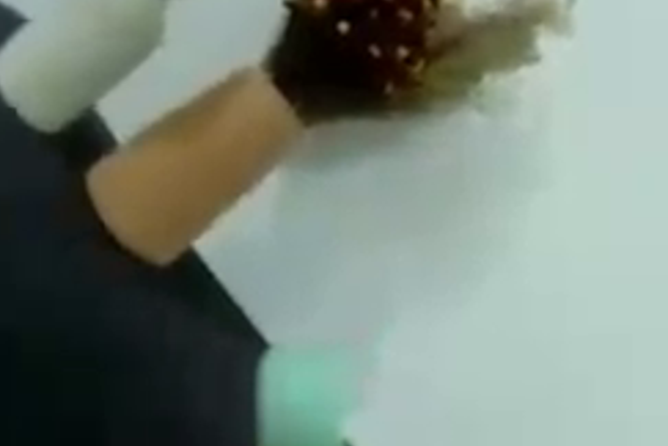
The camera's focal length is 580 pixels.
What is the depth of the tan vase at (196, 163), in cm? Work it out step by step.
Actual size ~ 7.4 cm
Endpoints: (162, 116), (228, 207)
Size in the image = sqrt((228 - 162)**2 + (207 - 116)**2) = 112 px
Depth = focal length * actual size / size in the image = 580 * 7.4 / 112 = 38.3 cm
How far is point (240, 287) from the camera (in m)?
0.512
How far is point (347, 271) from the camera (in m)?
0.505
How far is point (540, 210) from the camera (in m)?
0.492
